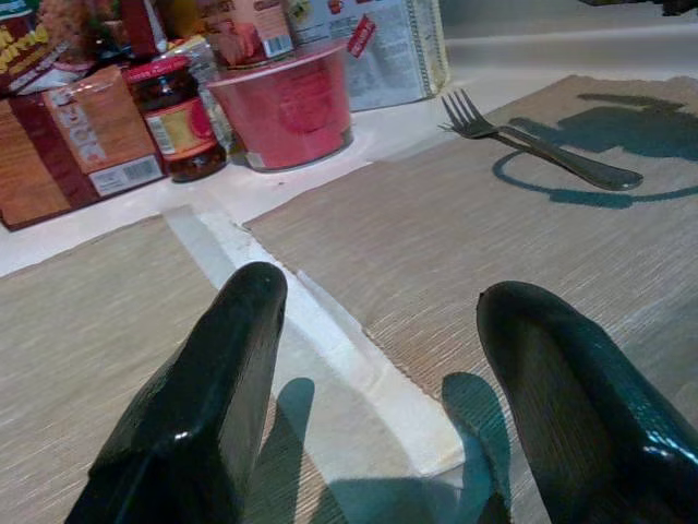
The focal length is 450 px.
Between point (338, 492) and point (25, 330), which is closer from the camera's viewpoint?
point (338, 492)

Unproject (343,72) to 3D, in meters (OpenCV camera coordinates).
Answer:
(-0.009, -0.164, 0.382)

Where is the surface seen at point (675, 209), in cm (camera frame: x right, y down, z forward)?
(15.2, -2.4, 20.5)

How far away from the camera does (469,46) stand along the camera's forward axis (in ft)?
1.742

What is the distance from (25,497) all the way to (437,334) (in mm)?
156

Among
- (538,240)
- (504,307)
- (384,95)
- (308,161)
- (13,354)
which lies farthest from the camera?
(384,95)

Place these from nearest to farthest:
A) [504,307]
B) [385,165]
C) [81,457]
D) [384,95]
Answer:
[504,307] < [81,457] < [385,165] < [384,95]

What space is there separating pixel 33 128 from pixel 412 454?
0.449m

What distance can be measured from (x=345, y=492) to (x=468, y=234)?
0.142 metres

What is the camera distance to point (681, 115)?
0.946 ft

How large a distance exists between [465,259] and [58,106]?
0.403 metres

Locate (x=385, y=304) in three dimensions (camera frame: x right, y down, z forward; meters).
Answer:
(0.014, 0.019, 0.194)

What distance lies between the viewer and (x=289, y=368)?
0.174 metres

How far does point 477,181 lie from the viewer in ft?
0.899

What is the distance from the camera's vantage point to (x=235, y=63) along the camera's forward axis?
0.404 meters

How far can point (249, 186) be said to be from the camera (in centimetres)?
38.3

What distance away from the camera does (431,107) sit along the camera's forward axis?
450mm

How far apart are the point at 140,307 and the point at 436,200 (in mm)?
181

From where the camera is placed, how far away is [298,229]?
0.278 m

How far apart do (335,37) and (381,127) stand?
11.5 cm

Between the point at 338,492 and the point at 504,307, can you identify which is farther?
the point at 338,492

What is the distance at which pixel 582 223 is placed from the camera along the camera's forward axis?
0.691ft

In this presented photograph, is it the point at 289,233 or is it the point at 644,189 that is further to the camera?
the point at 289,233
